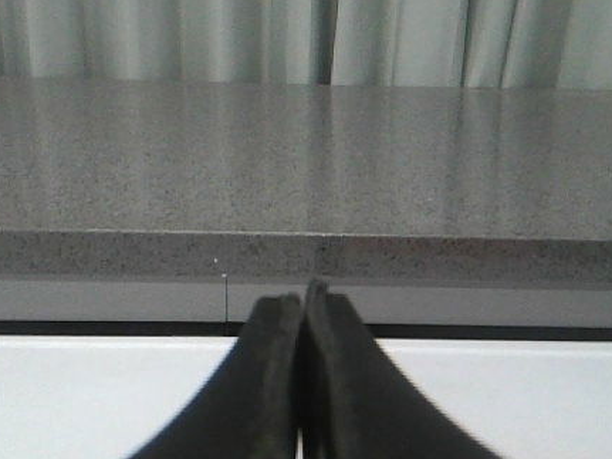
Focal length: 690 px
Q: Checking: how far is the grey speckled ledge at [300, 175] from my camera right now?
A: 703 mm
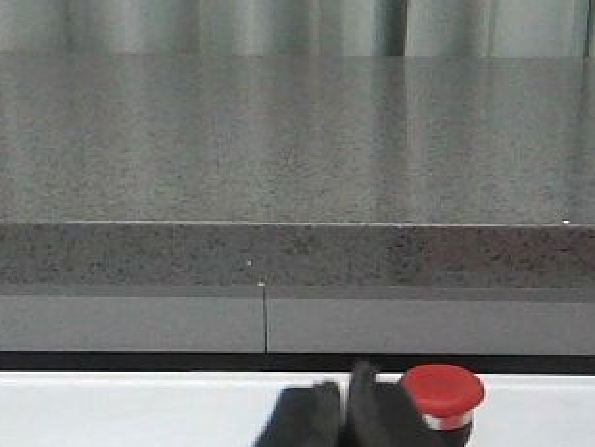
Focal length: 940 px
Q: Checking: how far is the spot at pixel [238, 248] from my camera right now?
A: 553 mm
